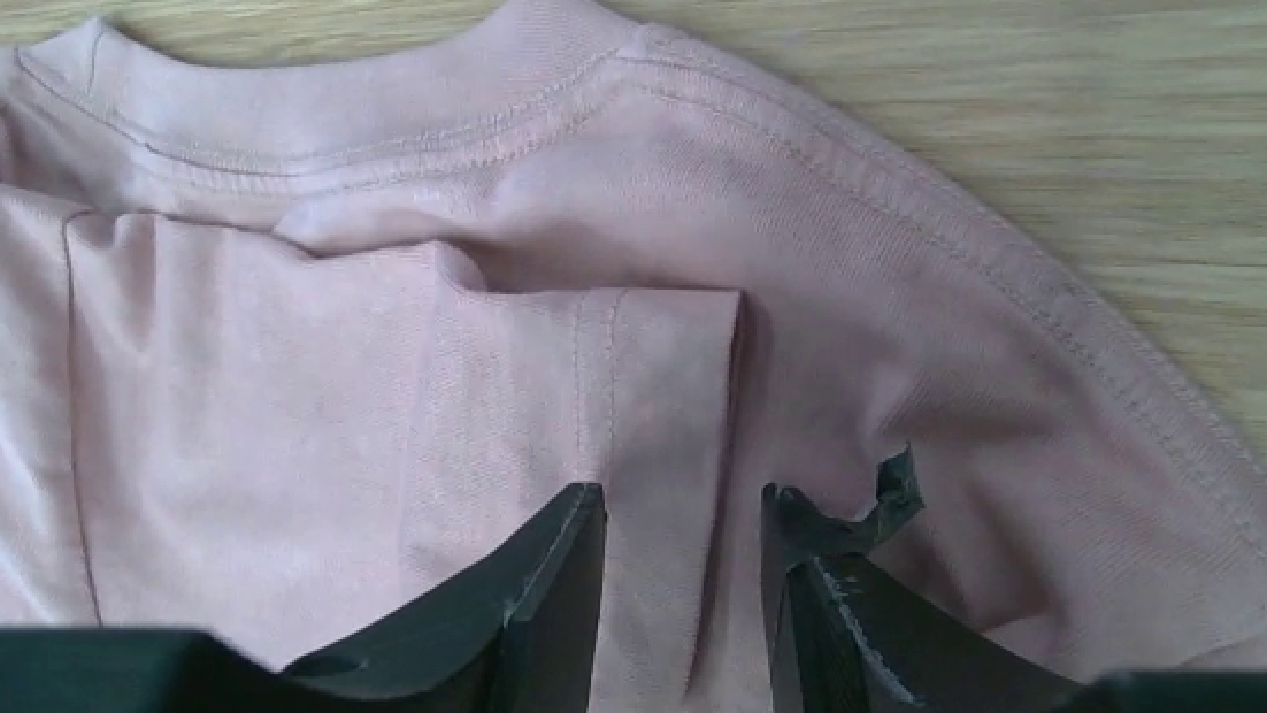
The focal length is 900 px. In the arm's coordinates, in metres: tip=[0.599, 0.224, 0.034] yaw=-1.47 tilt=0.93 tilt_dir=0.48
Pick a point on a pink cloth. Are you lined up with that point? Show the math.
Pink cloth: pixel (295, 318)
Spot straight below the gripper: (685, 503)
Gap right in the picture ≈ -0.091 m
Gap up in the picture ≈ 0.032 m
Picture right, in the arm's axes = (cos(yaw), sin(yaw)) = (cos(-1.47), sin(-1.47)) = (0.101, -0.995)
Picture up, in the arm's axes = (-sin(yaw), cos(yaw)) = (0.995, 0.101)
Move = gap right · picture right + gap up · picture up = -0.091 · (0.101, -0.995) + 0.032 · (0.995, 0.101) = (0.023, 0.094) m
Target = tip + move = (0.599, 0.224) + (0.023, 0.094) = (0.622, 0.318) m
Distance to move = √(0.023² + 0.094²) = 0.097 m
Lined up (within 0.02 m)? 0.097 ≥ 0.02, so no
